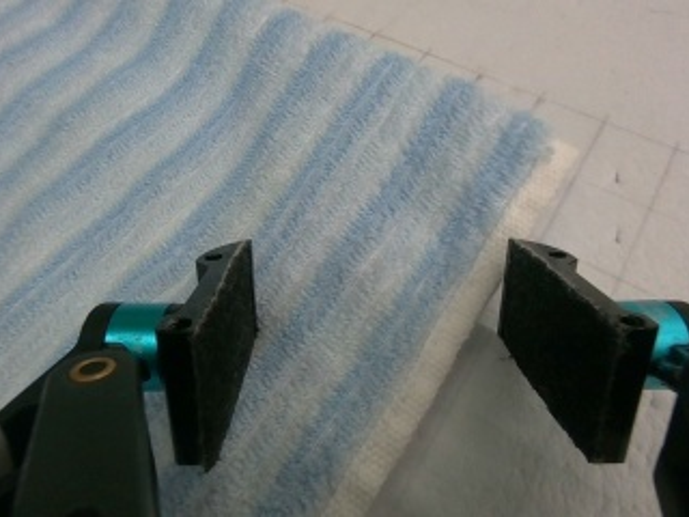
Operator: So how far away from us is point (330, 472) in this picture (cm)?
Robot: It's about 9.2 cm away.
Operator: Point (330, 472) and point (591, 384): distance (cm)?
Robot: The distance is about 5.1 cm.
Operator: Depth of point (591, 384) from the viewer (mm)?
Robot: It's about 69 mm away.
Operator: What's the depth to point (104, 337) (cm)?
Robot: The camera is 7.2 cm from point (104, 337).
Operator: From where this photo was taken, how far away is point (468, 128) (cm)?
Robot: Point (468, 128) sits about 10.8 cm away.
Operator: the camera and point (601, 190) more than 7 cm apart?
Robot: Yes.
